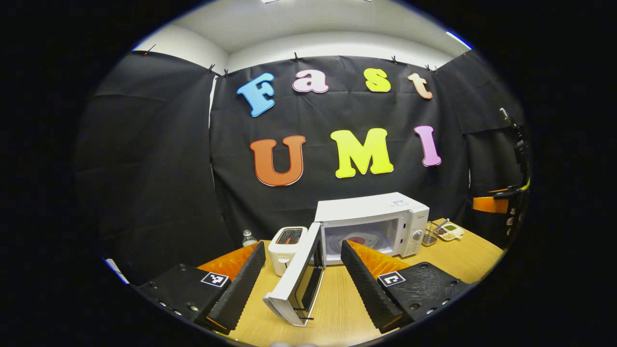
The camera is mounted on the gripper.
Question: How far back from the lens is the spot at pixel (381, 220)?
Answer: 43.0 cm

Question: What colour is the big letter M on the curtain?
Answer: Yellow

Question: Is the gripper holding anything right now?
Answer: No, the gripper's jaws are apart and nothing is held between them.

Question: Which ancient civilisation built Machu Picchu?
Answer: The Inca

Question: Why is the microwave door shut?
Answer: It isn't; the door is open.

